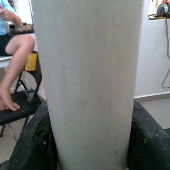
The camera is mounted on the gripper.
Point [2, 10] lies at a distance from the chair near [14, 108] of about 68 centimeters.
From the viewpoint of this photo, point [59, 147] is 6 centimeters away.
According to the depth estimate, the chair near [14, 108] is 82 centimeters from the camera.
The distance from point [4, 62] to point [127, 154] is 106 centimeters.
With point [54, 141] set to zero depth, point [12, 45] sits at 88 centimeters.
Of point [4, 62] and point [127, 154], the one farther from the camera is point [4, 62].
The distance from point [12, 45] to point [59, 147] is 105 centimeters.
